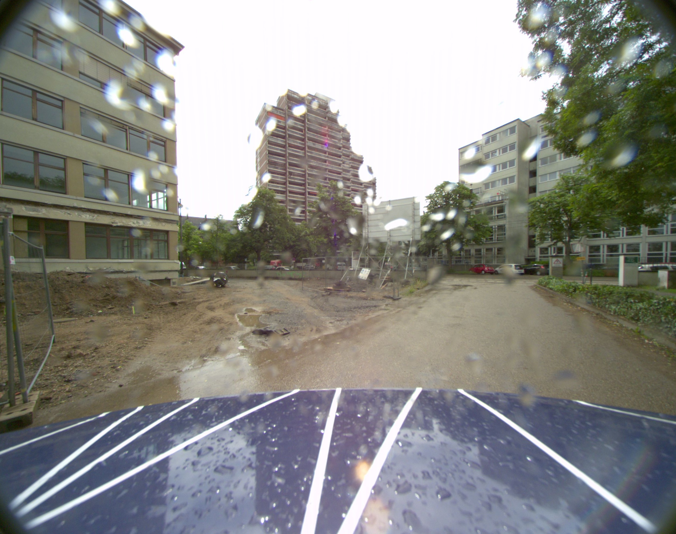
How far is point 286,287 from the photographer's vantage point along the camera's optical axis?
60.8 ft

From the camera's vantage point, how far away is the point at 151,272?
19704 mm

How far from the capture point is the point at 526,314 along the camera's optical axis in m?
7.51

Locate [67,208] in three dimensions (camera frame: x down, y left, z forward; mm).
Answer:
(-4023, 17934, 15648)

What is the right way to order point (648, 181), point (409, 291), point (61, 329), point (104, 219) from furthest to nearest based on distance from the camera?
point (104, 219) → point (409, 291) → point (61, 329) → point (648, 181)

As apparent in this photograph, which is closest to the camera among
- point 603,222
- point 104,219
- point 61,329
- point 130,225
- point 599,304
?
point 61,329

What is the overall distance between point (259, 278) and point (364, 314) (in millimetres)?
23323

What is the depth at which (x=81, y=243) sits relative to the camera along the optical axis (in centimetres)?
1623

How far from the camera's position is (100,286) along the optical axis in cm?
962

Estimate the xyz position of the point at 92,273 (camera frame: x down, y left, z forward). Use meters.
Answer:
(0.26, 17.32, 16.64)

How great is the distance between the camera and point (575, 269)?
29.4 m

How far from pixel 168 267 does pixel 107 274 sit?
3.97m

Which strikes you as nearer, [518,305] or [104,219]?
[518,305]

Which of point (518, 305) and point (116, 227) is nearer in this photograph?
point (518, 305)

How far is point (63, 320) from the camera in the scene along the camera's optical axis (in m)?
7.15

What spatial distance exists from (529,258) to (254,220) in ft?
156

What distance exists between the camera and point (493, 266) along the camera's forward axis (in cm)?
3319

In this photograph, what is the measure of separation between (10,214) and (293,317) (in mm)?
19022

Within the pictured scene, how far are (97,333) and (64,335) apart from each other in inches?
27.9

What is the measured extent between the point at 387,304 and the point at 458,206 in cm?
2986

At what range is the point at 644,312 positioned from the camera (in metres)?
4.81

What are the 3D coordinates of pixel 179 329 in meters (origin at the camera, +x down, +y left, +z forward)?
(1.60, 4.28, 6.34)

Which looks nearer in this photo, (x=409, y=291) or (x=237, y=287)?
(x=409, y=291)
